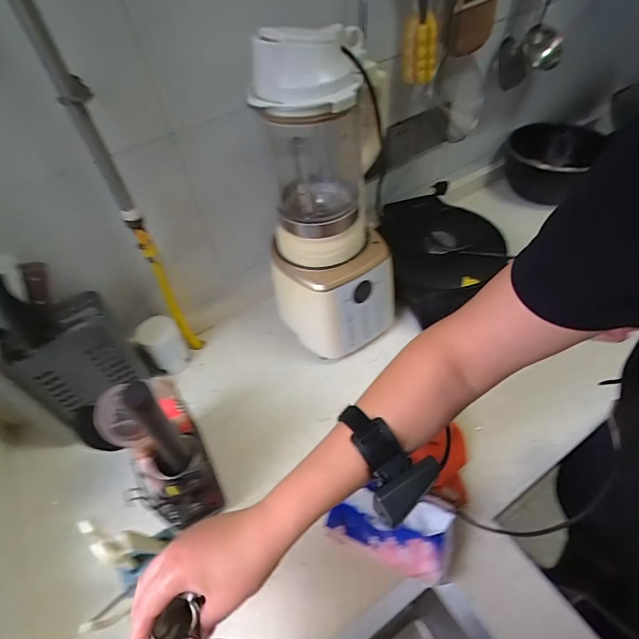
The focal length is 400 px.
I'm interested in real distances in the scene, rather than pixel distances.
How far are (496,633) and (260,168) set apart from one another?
71.6 centimetres

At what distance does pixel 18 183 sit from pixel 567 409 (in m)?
0.89

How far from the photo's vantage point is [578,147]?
3.364 ft

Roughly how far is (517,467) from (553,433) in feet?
0.28

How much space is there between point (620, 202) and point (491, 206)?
2.478 feet

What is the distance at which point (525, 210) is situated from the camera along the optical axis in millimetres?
1026

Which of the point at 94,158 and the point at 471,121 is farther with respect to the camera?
the point at 471,121

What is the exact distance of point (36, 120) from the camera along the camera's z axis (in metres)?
0.48

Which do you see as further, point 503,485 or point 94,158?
point 503,485

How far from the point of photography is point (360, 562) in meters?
0.55

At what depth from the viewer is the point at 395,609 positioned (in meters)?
0.51

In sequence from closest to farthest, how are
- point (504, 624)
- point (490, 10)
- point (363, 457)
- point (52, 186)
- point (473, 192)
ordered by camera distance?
point (363, 457)
point (504, 624)
point (52, 186)
point (490, 10)
point (473, 192)

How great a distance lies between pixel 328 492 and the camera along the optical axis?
359mm

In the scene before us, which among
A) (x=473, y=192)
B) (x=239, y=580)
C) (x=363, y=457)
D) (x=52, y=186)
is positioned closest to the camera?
(x=239, y=580)

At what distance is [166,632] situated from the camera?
0.38 m

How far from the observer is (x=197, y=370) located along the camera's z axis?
0.78m

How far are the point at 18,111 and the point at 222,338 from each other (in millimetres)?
478

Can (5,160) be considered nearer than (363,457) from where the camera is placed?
No

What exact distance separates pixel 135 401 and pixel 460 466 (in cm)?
47.6

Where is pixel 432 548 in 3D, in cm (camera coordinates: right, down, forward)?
(13.9, 28.3, 49.5)

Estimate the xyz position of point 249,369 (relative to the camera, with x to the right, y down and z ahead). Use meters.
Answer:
(-0.135, 0.096, 0.775)

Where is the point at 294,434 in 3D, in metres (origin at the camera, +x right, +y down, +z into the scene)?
(-0.043, 0.196, 0.680)

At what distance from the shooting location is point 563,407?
25.77 inches
